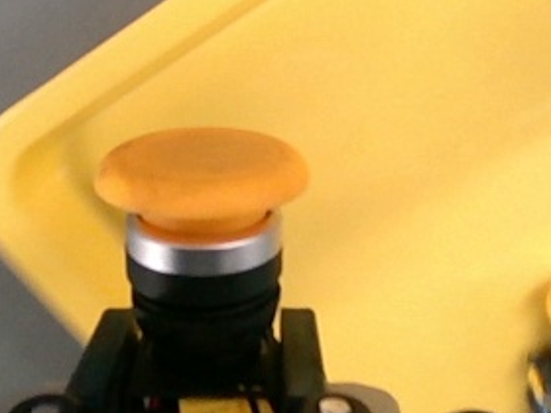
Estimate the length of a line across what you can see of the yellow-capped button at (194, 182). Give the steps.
Actual size ~ 3.8 cm
Opposite edges: (95, 182), (306, 182)
Size in the image = 306 - 95 = 211 px
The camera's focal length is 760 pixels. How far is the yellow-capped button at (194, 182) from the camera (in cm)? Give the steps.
Distance from the camera = focal length * actual size / size in the image = 760 * 3.8 / 211 = 13.7 cm
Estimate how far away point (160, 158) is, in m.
0.14
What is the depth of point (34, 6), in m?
0.28
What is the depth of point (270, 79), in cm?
28.1
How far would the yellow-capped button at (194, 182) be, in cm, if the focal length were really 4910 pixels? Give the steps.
Distance from the camera = focal length * actual size / size in the image = 4910 * 3.8 / 211 = 88.4 cm
